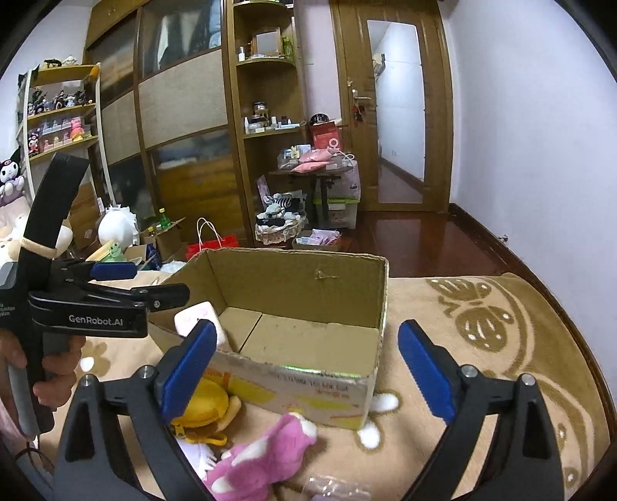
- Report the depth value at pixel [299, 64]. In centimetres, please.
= 112.4
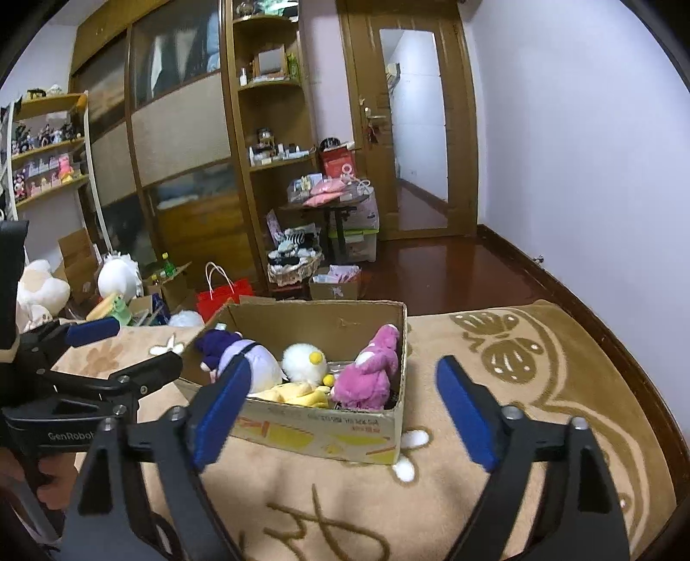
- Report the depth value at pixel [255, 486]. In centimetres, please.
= 21.4
